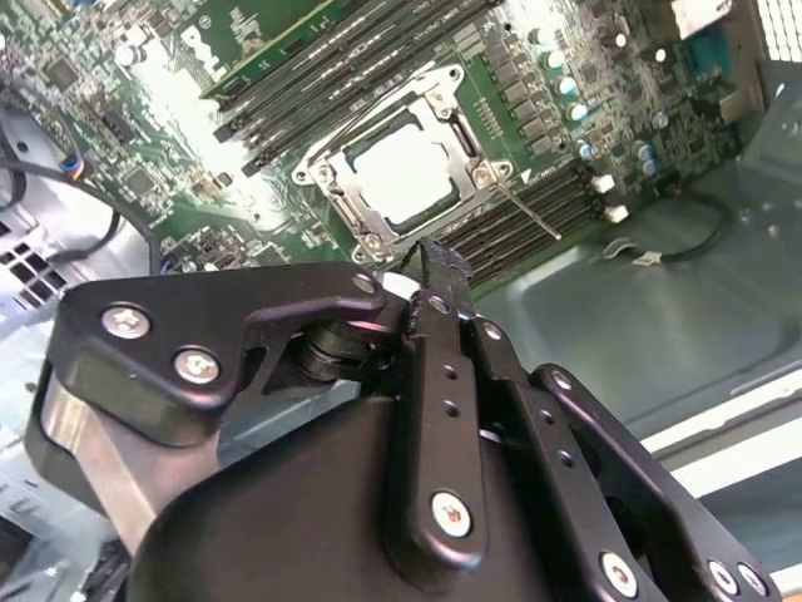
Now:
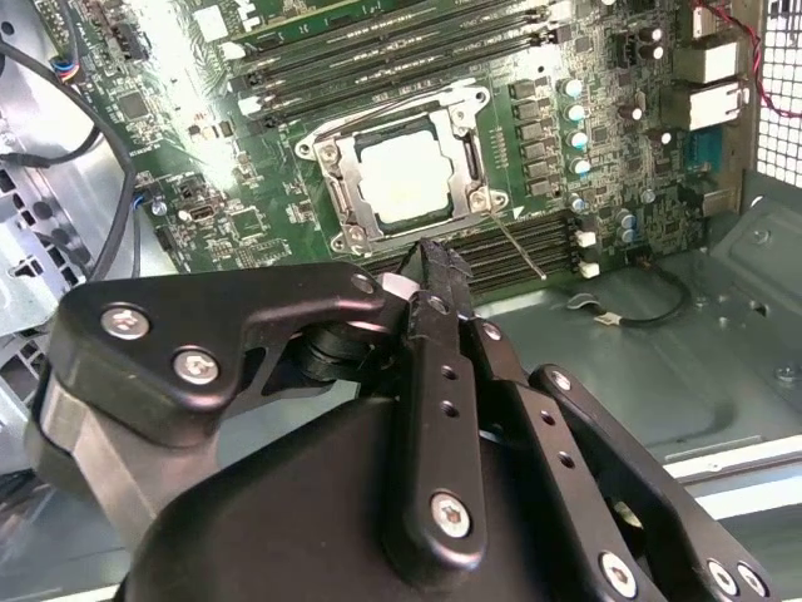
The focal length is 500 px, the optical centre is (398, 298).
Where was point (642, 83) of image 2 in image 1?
[619, 6]
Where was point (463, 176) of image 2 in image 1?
[459, 157]
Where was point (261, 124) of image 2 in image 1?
[253, 165]
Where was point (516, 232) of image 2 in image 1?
[531, 196]
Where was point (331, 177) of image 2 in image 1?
[333, 195]
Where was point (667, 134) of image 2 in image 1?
[660, 51]
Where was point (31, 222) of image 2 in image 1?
hidden
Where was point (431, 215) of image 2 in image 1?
[440, 203]
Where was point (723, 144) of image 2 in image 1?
[726, 42]
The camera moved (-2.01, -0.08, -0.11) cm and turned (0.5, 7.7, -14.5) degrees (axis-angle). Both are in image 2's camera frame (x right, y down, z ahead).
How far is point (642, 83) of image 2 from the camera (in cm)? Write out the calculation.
Same point in image 1: (619, 6)
Lens distortion: small
Without the rotation = (619, 6) rotated by (-0.5, -7.7, 14.5) degrees = (603, 80)
Parallax in x = 603 - 642 = -39 px
Pixels from centre = 603 - 398 = 205 px
Depth = (focal length * move right - pixels from centre * move ahead) / parallax = (500 * (-2.01) - 205 * (-0.11)) / (-39) = (-1005 - (-22.55)) / (-39) = -982.45 / (-39) = 25.2 cm
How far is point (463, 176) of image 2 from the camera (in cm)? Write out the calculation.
Same point in image 1: (459, 157)
Lens distortion: small
Without the rotation = (459, 157) rotated by (-0.5, -7.7, 14.5) degrees = (424, 174)
Parallax in x = 424 - 463 = -39 px
Pixels from centre = 424 - 398 = 26 px
Depth = (focal length * move right - pixels from centre * move ahead) / parallax = (500 * (-2.01) - 26 * (-0.11)) / (-39) = (-1005 - (-2.86)) / (-39) = -1002.14 / (-39) = 25.7 cm
